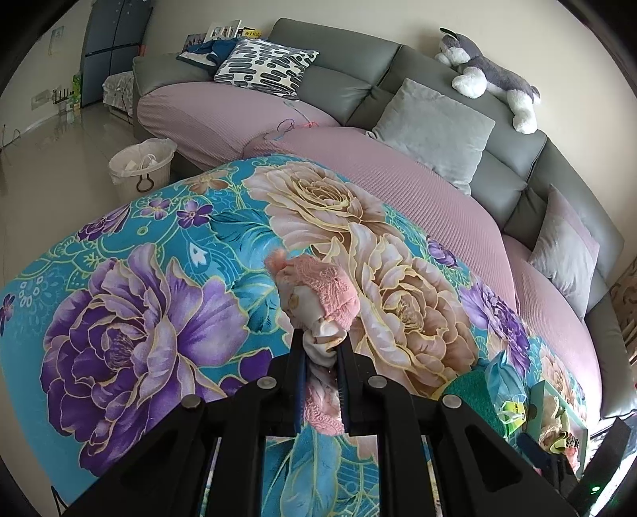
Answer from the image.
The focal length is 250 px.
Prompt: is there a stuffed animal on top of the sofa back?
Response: Yes, a grey and white plush toy is lying on top of the sofa back.

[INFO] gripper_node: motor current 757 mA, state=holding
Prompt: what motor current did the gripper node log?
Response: 757 mA

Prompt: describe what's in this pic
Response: A black gripper holds a small pink and white item over a table with a floral cloth, with a grey sofa with pink seat covers behind it.

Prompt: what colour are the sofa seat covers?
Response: Dusty pink

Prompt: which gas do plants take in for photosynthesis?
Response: Carbon dioxide

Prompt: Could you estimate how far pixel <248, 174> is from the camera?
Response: roughly 0.331 m

